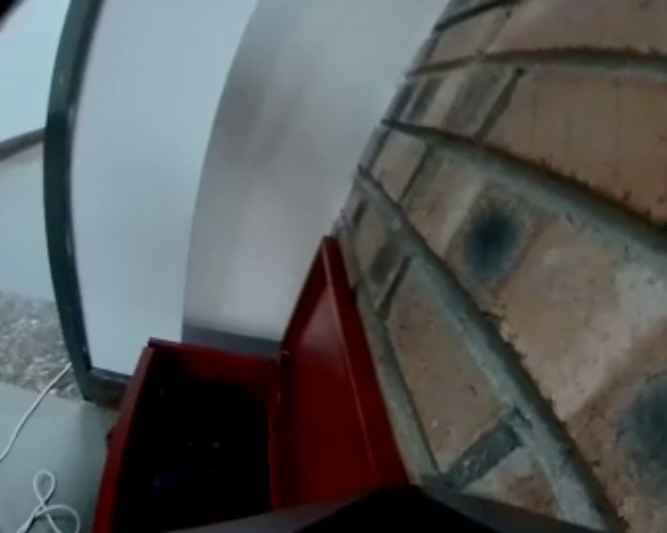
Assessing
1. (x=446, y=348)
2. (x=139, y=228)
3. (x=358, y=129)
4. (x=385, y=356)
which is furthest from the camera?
(x=139, y=228)

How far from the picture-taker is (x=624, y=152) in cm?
7.1

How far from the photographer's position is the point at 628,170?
0.224 feet

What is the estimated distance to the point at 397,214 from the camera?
22.5cm

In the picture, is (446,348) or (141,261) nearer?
(446,348)

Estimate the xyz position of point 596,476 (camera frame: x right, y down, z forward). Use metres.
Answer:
(0.070, 0.054, 0.047)

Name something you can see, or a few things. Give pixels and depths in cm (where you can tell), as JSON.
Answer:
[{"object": "big white wall", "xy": [243, 101], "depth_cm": 34.0}, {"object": "thin white cable", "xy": [42, 484]}, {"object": "red fire extinguisher box", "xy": [184, 445]}]

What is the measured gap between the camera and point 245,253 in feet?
1.420

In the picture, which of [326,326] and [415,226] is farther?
[326,326]

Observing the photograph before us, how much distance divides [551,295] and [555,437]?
48 mm

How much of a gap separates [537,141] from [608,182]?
0.146ft

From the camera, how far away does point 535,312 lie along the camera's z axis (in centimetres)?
8.8

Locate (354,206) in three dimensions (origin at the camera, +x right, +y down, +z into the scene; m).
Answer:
(0.023, -0.069, 0.349)

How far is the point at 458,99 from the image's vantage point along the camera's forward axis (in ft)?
0.614

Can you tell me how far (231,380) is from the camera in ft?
1.373

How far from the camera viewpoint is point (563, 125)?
0.099 metres

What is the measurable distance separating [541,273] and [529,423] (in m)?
0.054

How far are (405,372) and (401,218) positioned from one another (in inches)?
4.45
